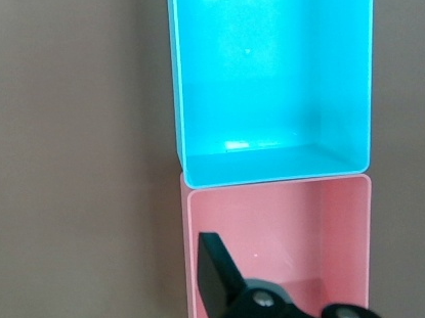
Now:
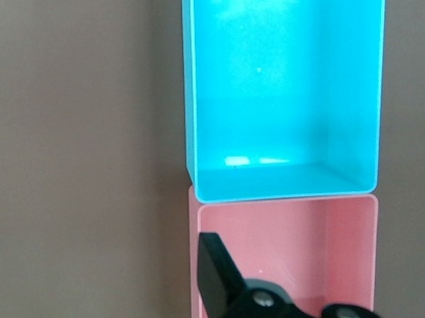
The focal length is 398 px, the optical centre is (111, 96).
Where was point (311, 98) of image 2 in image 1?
[302, 79]
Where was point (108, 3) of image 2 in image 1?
out of view
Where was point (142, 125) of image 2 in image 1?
[131, 112]
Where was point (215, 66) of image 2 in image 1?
[203, 50]
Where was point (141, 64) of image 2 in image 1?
[127, 50]
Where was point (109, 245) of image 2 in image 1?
[101, 235]
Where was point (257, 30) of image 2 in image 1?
[245, 10]
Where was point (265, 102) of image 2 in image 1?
[255, 85]
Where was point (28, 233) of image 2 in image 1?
[19, 225]
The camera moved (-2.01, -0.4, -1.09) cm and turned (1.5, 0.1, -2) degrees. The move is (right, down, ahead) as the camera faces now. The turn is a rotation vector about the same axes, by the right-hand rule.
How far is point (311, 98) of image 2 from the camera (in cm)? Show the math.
Match in image 1: (302, 79)
Lens distortion: small
Corrected for the turn = (302, 79) rotated by (-1.5, -0.1, 2) degrees = (301, 96)
Parallax in x = 301 − 311 = -10 px
Pixels from centre = 301 − 111 = 190 px
Depth = (focal length × move right − pixels from centre × move ahead) / parallax = (398 × (-2.01) − 190 × (-1.09)) / (-10) = (-799.98 − (-207.1)) / (-10) = -592.88 / (-10) = 59.3 cm
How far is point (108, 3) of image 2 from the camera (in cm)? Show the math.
Match in image 1: out of view, so can't triangulate
Estimated depth ≈ 57.7 cm
